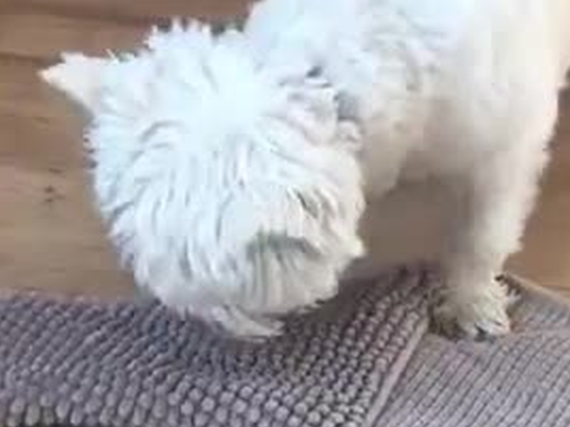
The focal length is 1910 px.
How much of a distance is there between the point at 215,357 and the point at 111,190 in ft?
0.89

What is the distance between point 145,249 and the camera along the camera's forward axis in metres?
1.47

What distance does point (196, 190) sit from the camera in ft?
4.66

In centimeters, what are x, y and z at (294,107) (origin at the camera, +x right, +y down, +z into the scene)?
(1, -8, 145)

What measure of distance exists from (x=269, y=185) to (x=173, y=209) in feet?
0.26

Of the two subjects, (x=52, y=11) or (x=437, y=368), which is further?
(x=52, y=11)

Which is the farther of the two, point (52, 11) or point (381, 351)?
point (52, 11)

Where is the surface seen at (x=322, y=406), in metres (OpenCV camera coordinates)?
(0.03, 0.17, 1.67)

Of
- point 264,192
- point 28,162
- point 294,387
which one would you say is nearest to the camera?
point 264,192

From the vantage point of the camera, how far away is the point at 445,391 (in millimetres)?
1732

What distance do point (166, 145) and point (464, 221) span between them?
0.40 metres

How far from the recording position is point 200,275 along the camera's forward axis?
146cm

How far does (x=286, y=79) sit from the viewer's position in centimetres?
147

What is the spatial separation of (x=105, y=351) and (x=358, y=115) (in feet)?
1.18

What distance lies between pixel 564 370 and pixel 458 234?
16cm

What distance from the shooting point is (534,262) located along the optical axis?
74.4 inches

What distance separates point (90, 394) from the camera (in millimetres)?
1678

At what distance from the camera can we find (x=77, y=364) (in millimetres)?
1705

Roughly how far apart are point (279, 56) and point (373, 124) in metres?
0.10

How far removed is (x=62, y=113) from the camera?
204 cm

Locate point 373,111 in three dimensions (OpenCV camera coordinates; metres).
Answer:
(0.07, -0.08, 1.52)

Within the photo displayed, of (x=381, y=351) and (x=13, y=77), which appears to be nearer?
(x=381, y=351)

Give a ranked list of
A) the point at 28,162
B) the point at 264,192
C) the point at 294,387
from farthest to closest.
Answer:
1. the point at 28,162
2. the point at 294,387
3. the point at 264,192
